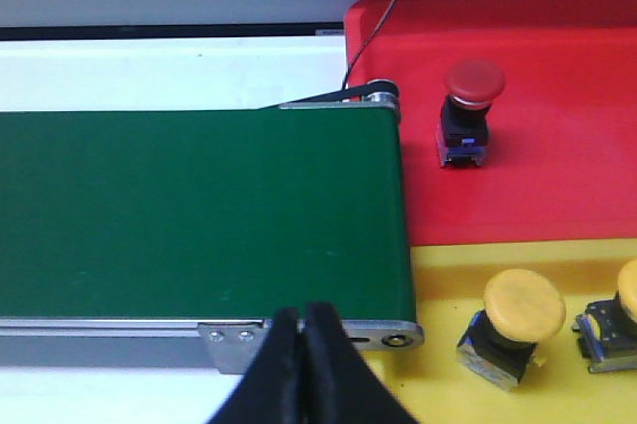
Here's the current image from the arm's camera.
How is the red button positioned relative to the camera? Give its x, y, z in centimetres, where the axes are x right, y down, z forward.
(11.3, -7.5, 35.8)
